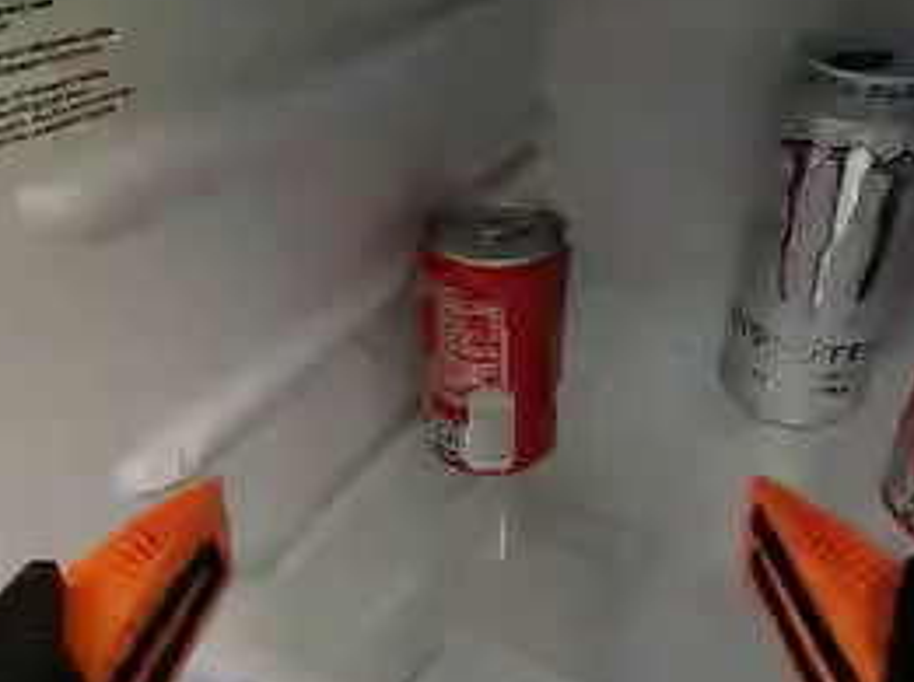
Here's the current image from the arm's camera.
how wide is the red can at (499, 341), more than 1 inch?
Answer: Yes.
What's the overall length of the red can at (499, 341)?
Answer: 4.2 inches.
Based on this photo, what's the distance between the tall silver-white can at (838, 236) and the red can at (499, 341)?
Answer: 5.2 inches.
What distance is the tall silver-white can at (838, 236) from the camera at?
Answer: 12.2 inches.
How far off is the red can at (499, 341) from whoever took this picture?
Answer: 12.0 inches.
